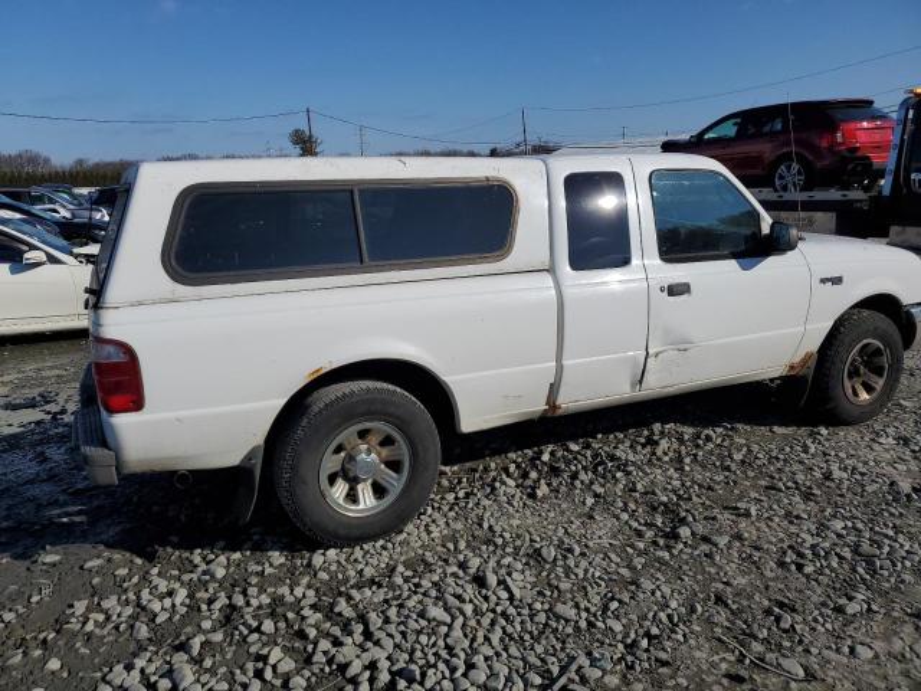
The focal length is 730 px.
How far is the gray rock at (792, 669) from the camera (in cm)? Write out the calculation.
Edge pixels: (778, 659), (804, 676)
Physical size ≈ 11.6 cm
Apparent size = sqrt((804 - 778)^2 + (676 - 659)^2) = 31 px
Distance from the camera = focal length * physical size / apparent size = 730 * 11.6 / 31 = 273.2 cm
